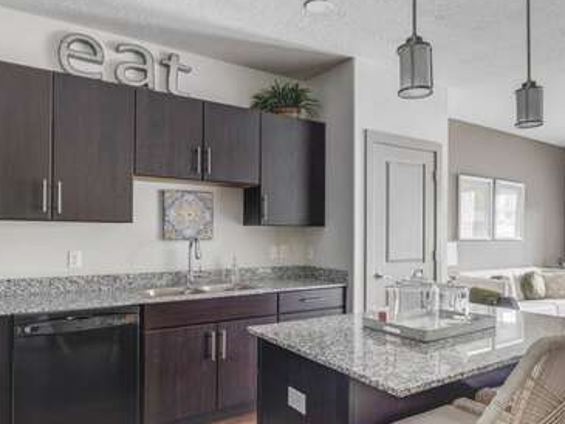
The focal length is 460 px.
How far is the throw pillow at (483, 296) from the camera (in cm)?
355.3
